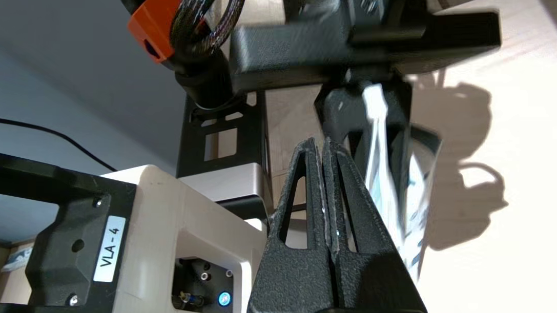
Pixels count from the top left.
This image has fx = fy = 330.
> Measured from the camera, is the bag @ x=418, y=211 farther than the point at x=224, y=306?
No
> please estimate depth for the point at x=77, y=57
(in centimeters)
About 83.0 centimeters
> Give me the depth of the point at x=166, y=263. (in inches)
About 9.8 inches
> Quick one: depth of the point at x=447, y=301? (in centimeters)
About 24.1 centimeters
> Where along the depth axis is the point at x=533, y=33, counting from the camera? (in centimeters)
About 31.0 centimeters
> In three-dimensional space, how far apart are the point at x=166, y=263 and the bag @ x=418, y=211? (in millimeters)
About 183 millimeters
